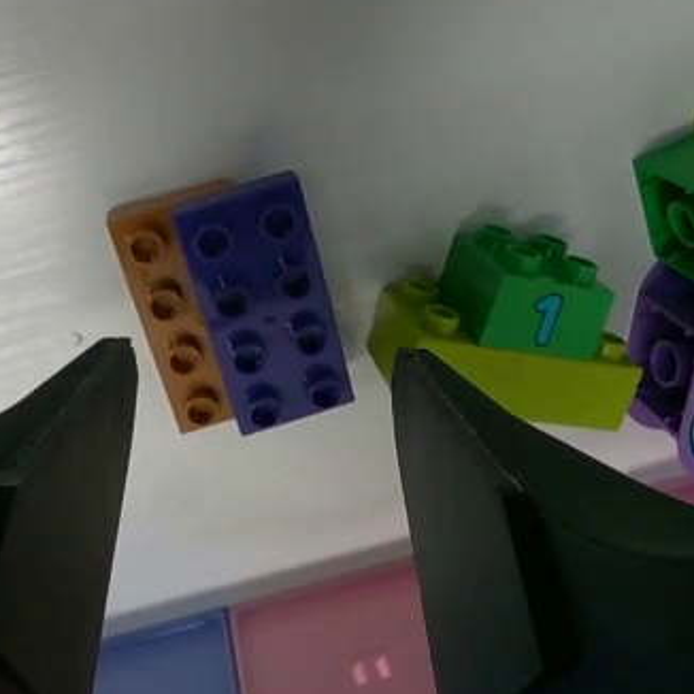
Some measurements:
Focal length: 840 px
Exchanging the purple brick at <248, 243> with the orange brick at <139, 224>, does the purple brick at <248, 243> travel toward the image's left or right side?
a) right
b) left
b) left
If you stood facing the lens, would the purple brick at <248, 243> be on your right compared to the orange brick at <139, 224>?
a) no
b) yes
a) no
